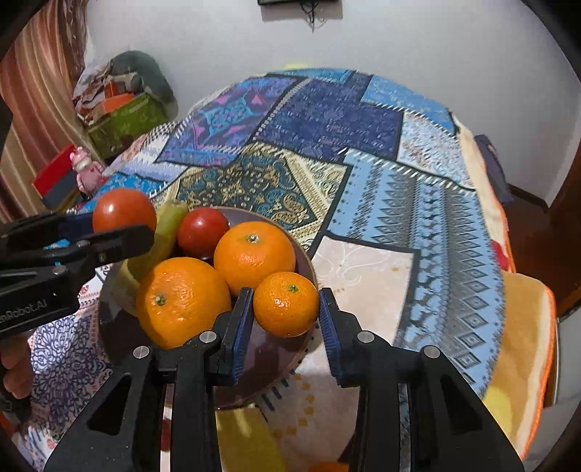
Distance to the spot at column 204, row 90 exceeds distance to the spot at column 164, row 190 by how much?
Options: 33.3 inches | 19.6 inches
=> 33.3 inches
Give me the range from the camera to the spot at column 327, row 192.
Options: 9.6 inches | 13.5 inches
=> 9.6 inches
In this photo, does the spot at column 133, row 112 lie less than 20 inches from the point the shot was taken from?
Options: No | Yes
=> No
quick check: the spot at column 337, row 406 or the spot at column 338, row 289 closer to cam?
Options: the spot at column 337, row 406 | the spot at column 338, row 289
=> the spot at column 337, row 406
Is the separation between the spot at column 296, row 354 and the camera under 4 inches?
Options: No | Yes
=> No
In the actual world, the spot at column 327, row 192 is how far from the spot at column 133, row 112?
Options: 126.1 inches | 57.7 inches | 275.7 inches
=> 57.7 inches
